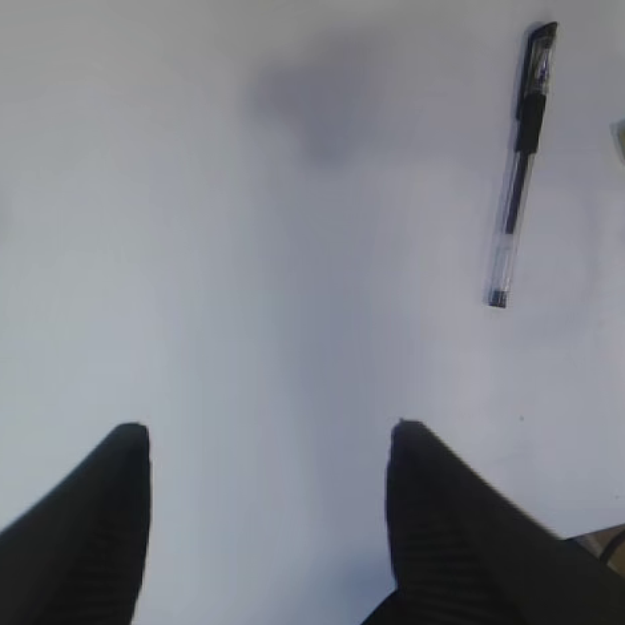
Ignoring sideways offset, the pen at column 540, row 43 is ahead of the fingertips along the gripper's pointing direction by 27.0 cm.
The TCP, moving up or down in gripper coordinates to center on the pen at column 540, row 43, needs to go 7.3 cm up.
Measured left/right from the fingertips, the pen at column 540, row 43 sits 14.3 cm to the right.
